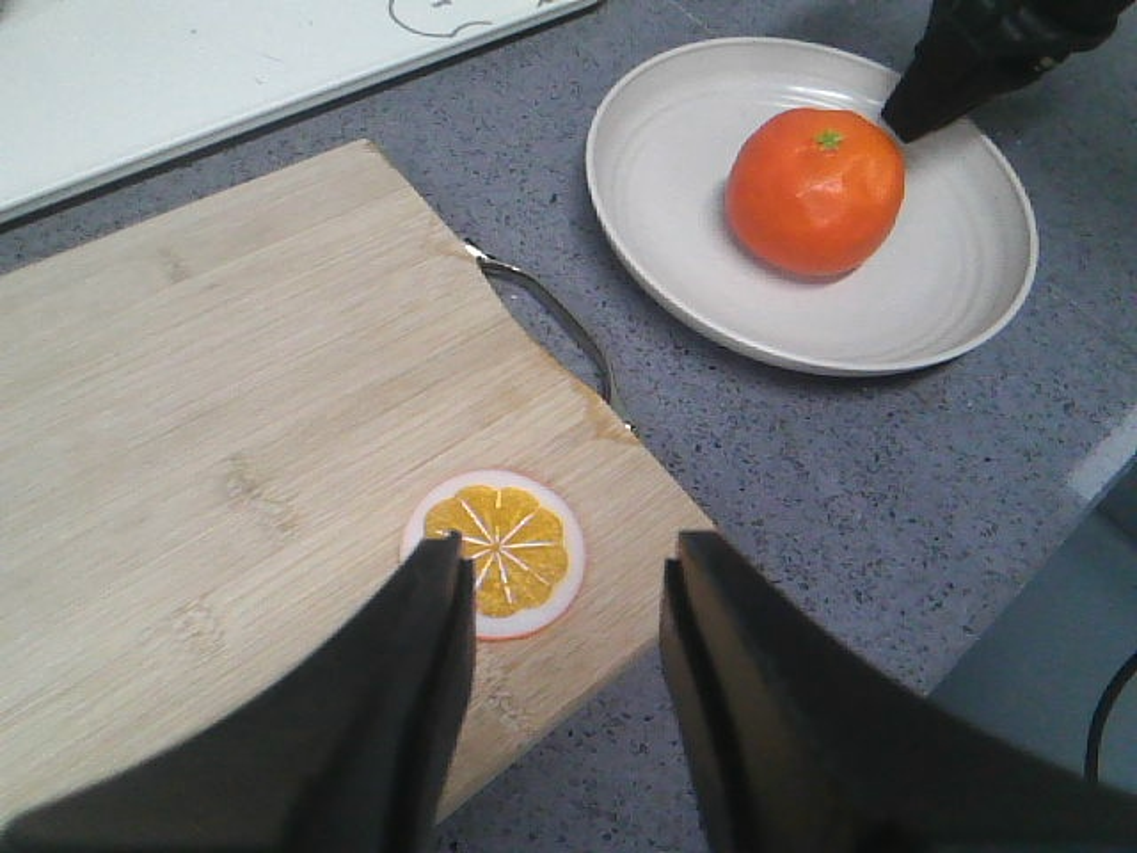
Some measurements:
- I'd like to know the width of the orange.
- 2.8 inches
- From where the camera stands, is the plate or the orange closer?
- the orange
